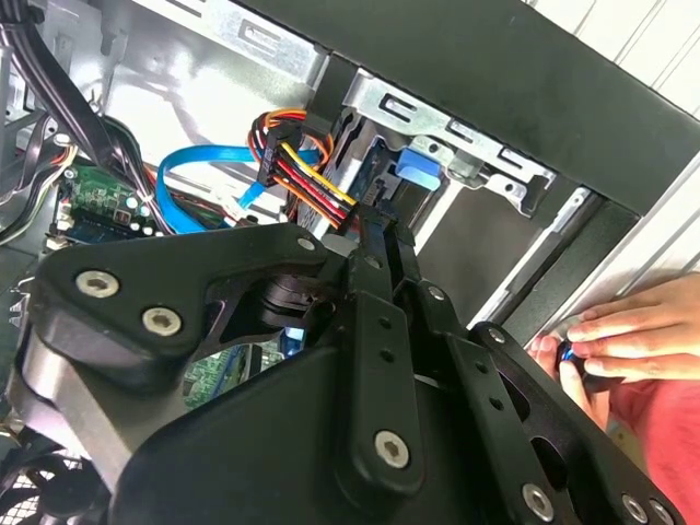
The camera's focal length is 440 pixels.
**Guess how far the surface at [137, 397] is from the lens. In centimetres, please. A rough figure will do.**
It's 7 centimetres away.

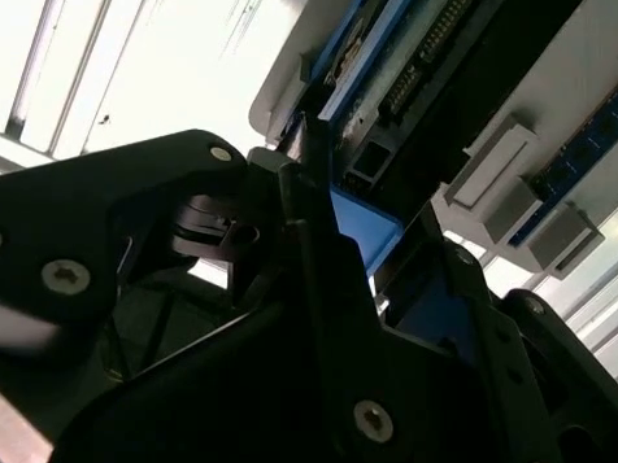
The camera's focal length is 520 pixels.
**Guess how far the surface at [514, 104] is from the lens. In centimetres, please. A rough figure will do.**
It's 26 centimetres away.

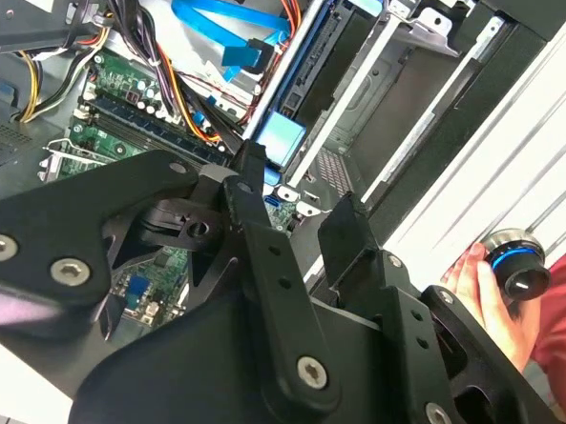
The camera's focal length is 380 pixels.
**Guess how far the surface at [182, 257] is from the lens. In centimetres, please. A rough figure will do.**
It's 43 centimetres away.

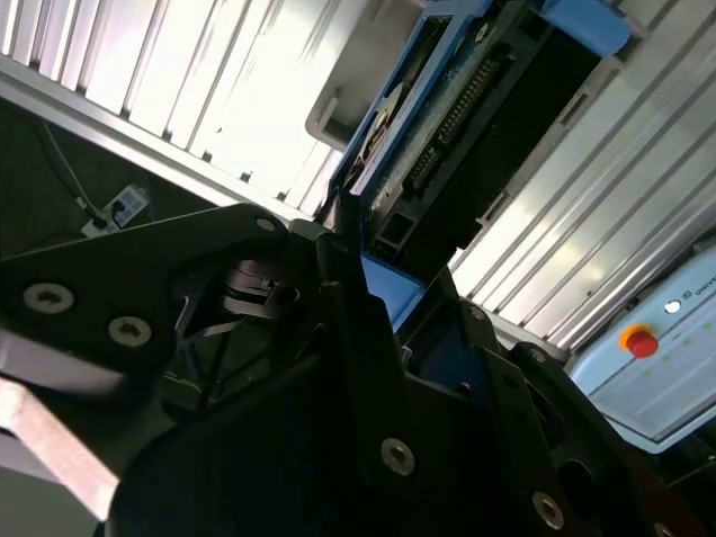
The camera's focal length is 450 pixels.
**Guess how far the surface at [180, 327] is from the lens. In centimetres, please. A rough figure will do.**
It's 9 centimetres away.

